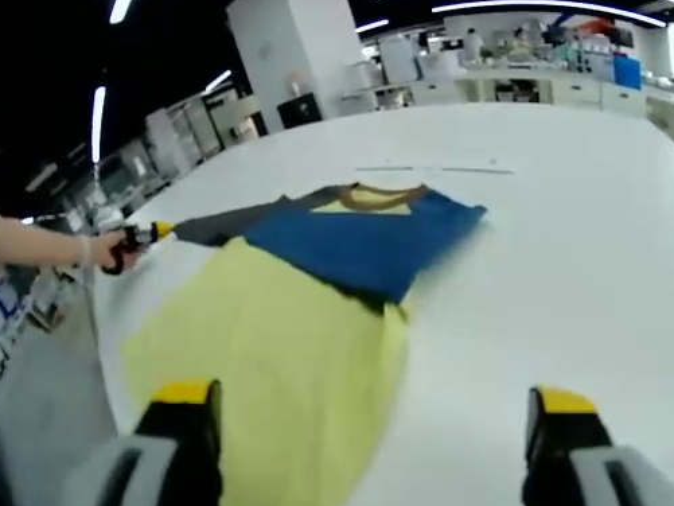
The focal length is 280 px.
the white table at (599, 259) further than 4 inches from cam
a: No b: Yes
b: Yes

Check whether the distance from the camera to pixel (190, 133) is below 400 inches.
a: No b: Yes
b: Yes

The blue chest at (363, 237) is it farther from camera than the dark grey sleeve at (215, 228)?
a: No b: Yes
a: No

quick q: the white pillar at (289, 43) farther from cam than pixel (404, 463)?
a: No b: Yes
b: Yes

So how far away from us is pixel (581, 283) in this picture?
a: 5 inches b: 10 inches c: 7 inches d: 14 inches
c: 7 inches

